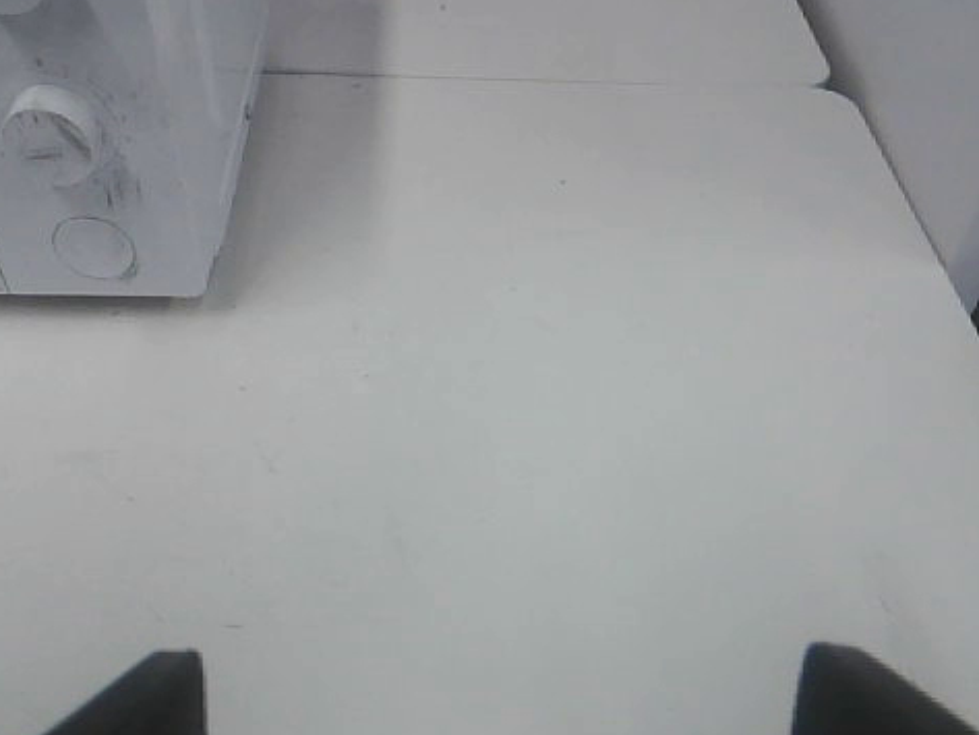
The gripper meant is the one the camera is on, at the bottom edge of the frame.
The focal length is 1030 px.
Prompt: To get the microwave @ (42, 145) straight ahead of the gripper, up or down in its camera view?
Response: Up

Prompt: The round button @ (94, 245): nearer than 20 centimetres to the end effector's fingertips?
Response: No

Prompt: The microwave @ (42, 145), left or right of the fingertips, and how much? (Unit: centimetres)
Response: 17.9 centimetres to the left

